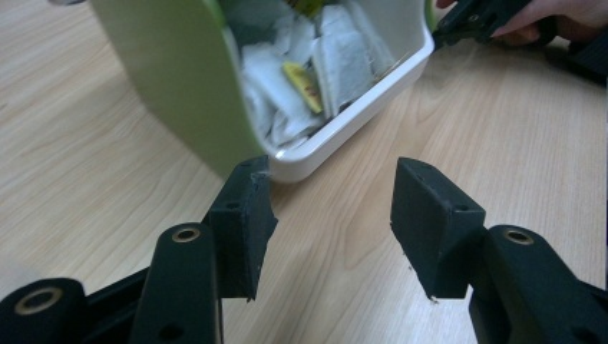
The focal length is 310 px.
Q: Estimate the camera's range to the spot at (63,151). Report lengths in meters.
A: 0.213
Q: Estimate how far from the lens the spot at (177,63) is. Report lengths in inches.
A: 5.2
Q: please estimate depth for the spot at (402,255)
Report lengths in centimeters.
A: 17.6
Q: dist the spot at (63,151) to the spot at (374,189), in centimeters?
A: 21.3
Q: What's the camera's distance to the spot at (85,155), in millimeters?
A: 211
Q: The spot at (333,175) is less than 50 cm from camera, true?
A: Yes
